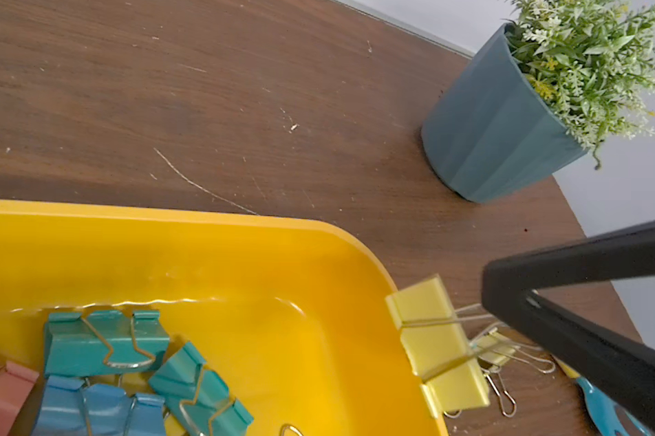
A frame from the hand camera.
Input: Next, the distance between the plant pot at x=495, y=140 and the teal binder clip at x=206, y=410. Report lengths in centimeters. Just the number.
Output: 31.7
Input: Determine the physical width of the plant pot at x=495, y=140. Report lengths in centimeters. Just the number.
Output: 11.8
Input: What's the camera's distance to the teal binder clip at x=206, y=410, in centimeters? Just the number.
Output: 22.1
